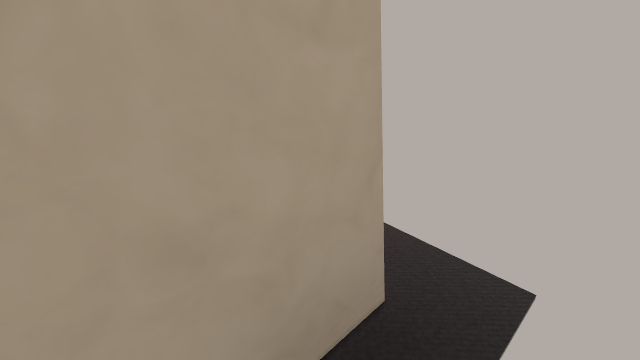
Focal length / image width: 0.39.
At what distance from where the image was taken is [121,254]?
3.048 feet

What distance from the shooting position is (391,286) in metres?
2.403

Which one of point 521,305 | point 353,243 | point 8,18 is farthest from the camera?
point 521,305

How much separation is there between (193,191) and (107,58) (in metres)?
0.494

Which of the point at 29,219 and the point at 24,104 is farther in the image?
the point at 29,219

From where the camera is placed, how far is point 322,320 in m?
1.784

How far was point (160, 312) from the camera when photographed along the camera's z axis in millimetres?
1072

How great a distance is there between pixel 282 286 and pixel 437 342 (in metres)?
1.293

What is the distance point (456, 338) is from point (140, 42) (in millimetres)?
2479

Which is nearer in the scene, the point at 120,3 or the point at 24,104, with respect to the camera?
the point at 24,104

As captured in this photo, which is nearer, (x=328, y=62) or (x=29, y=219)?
(x=29, y=219)

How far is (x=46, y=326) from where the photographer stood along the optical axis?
0.850 m

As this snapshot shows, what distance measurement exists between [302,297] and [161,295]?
2.613 ft

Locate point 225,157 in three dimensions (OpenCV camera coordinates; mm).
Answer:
(-386, -92, 1069)

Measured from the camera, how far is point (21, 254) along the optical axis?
76.8cm

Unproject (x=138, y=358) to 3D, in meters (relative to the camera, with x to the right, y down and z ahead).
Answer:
(-0.738, 0.726, 1.066)

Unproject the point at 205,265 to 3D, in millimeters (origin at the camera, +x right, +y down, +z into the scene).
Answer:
(-498, 372, 1141)

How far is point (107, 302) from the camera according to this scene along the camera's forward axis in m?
0.942

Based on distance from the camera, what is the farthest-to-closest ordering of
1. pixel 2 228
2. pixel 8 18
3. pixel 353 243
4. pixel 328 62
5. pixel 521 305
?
pixel 521 305 → pixel 353 243 → pixel 328 62 → pixel 2 228 → pixel 8 18

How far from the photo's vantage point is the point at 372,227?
186.2cm

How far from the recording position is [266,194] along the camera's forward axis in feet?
4.064

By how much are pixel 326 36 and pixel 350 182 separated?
2.596ft

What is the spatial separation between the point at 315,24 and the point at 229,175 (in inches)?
30.09
